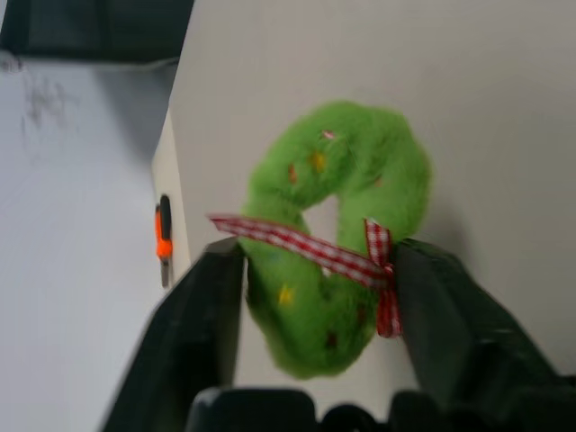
### From this vantage point, how far off is pixel x=499, y=387?
7.0 cm

### What's the distance from my viewpoint to pixel x=335, y=268?
8.8 cm

### What distance is pixel x=446, y=278 from the camera at?
7.5 cm

